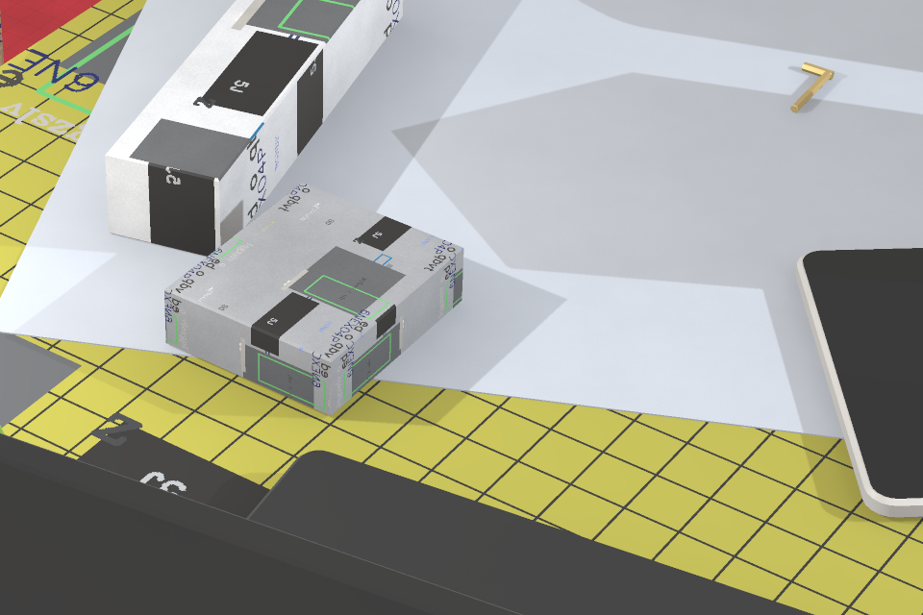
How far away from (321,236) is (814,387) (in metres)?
0.18

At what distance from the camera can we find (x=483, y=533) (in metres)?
0.96

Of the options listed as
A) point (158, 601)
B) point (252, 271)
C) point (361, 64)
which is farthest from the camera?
point (361, 64)

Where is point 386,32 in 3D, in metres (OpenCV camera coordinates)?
(-0.031, -0.114, 1.230)

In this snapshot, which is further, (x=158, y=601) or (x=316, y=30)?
(x=316, y=30)

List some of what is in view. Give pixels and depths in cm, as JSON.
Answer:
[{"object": "hex key", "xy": [815, 86], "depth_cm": 120.6}]

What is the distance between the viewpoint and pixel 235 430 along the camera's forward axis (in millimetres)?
1023

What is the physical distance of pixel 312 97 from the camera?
45.63 inches

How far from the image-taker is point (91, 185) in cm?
113.9

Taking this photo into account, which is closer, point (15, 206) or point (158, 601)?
point (158, 601)

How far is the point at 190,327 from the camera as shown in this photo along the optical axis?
104.7 cm

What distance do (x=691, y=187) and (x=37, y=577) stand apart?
1.611 feet

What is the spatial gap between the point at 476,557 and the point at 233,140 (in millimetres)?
223

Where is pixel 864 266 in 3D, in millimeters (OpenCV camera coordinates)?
(149, -15, 1098)

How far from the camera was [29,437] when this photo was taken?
1.02m

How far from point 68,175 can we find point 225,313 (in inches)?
5.53

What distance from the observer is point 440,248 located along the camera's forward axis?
3.509ft

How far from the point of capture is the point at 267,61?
114.7 cm
